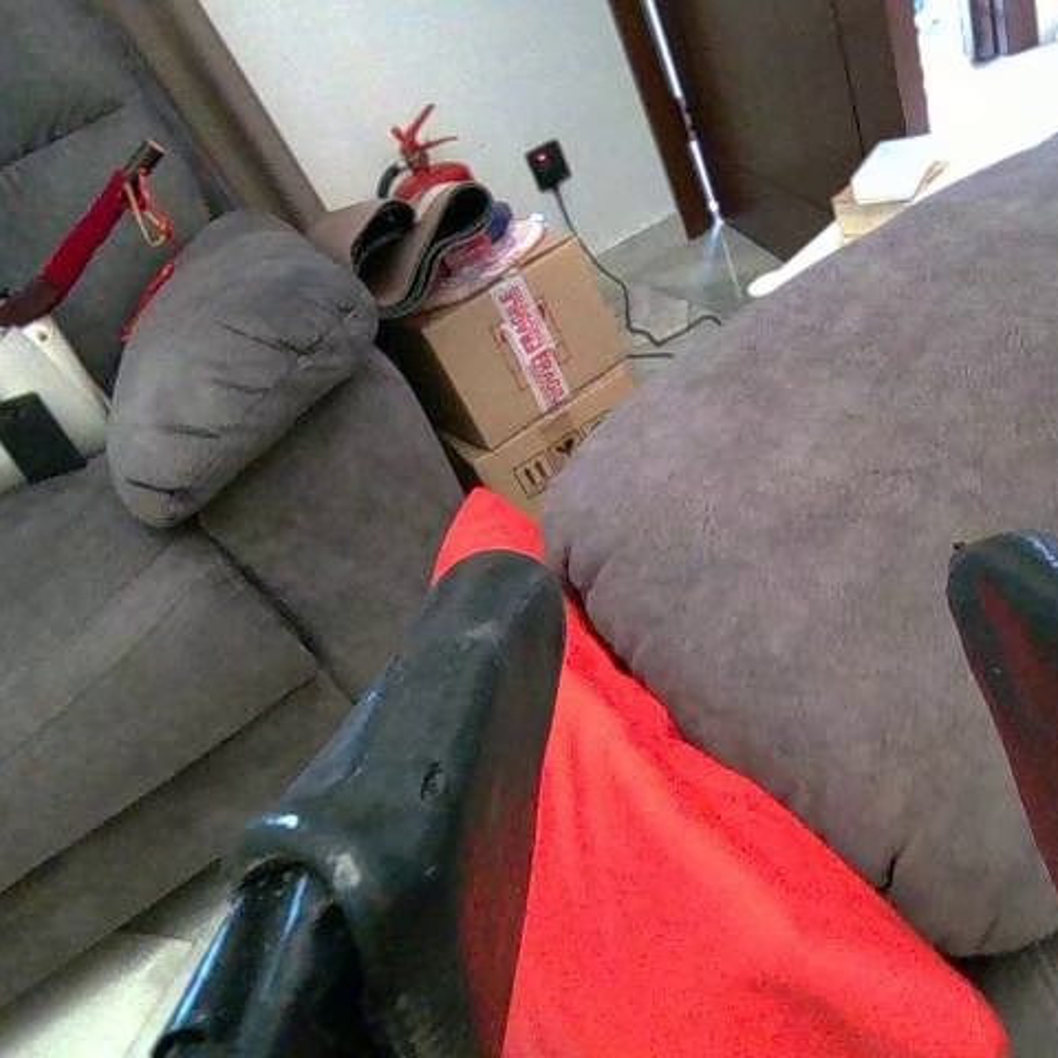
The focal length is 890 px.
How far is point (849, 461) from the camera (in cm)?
30.2
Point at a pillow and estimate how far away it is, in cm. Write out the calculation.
Position in the image: (258, 325)
Endpoints: (109, 453), (325, 258)
Size in pixels = √((325 - 109)² + (453 - 258)²) = 291 px
Physical size ≈ 24.9 cm
Depth = focal length · physical size / size in pixels = 890 · 24.9 / 291 = 76.2 cm
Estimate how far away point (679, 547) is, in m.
0.314
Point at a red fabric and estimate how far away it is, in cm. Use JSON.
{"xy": [699, 931], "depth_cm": 24.0}
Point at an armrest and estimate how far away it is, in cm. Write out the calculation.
Position in the image: (331, 523)
Endpoints: (275, 604), (439, 451)
Size in pixels = √((439 - 275)² + (604 - 451)²) = 224 px
Physical size ≈ 21.2 cm
Depth = focal length · physical size / size in pixels = 890 · 21.2 / 224 = 84.2 cm
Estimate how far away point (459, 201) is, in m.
0.915
